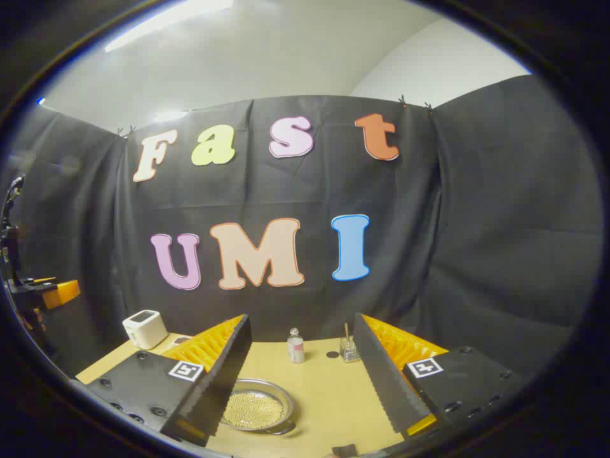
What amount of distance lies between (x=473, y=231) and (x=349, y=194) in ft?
1.825

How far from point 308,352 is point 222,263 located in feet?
1.922

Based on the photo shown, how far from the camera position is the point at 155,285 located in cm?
78.7

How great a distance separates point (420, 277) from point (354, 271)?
33.7cm

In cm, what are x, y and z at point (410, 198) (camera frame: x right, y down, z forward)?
(46.8, -15.4, 80.4)

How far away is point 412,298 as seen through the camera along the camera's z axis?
83.0 cm

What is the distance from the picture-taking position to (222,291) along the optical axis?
80.5cm

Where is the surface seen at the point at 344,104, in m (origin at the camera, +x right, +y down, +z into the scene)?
(0.196, -0.699, 0.815)

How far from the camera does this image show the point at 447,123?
689 millimetres

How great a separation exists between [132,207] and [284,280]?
2.956 ft

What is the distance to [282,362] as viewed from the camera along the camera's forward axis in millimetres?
666

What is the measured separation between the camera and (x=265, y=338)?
0.824m

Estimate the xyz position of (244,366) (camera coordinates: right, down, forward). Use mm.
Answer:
(-245, 638, 627)

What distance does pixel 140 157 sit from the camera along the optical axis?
77.5cm

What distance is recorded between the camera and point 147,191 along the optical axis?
78.2cm

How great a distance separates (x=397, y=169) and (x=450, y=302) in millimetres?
712

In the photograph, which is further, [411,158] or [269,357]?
[411,158]

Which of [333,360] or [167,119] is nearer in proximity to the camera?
[333,360]

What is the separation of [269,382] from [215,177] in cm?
95.7

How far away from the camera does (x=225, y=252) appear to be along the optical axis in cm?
79.6

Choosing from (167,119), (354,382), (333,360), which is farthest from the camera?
(167,119)

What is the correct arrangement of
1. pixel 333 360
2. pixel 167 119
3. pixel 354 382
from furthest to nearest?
pixel 167 119
pixel 333 360
pixel 354 382

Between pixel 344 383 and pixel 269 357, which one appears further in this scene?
pixel 269 357
